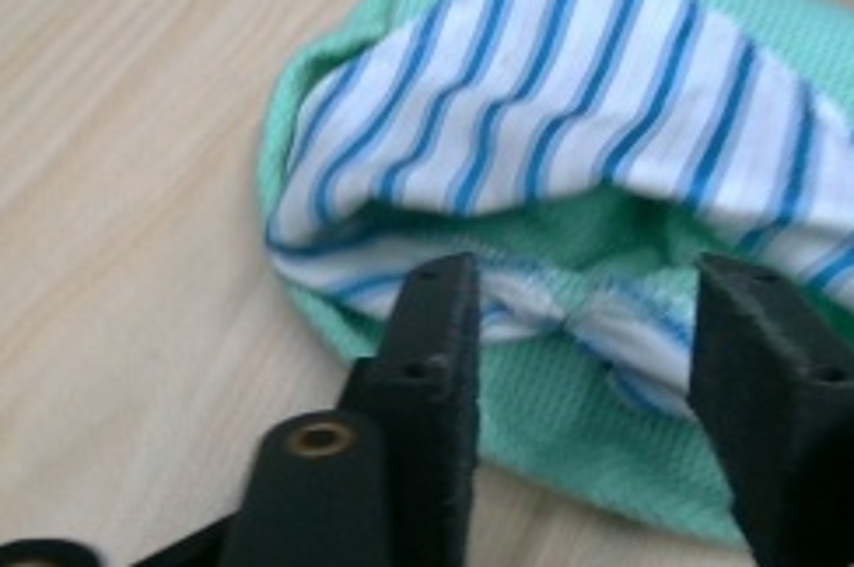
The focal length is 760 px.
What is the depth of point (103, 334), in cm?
15.7
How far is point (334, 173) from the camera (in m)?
0.14
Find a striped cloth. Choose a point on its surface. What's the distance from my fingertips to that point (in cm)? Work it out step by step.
Where the fingertips would meet: at (586, 320), depth ≈ 11.4 cm
Striped cloth: at (568, 85), depth ≈ 15.0 cm
Ahead = object depth - fingertip depth = 15.0 - 11.4 = 3.6 cm
Right of the fingertips ≈ 0.0 cm
Down from the fingertips ≈ -4.4 cm
Straight-line distance = sqrt(ahead^2 + right^2 + down^2) = sqrt(3.6^2 + 0.0^2 + (-4.4)^2) = 5.7 cm
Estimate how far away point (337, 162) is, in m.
0.14
